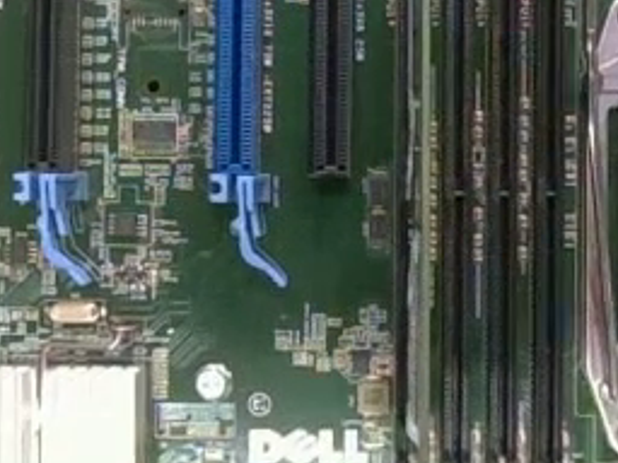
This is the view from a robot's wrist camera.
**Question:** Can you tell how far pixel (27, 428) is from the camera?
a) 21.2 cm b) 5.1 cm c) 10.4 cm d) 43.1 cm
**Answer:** a

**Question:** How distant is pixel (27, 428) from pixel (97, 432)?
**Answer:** 1.5 cm

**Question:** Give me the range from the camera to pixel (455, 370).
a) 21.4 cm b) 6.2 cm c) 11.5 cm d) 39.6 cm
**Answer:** a

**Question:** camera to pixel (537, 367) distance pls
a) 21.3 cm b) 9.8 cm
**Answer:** a

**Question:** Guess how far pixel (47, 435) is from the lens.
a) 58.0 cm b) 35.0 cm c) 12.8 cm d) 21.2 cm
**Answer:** d

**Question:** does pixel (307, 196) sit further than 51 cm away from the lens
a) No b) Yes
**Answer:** a

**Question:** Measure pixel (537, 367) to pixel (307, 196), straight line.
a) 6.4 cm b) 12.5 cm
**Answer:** a

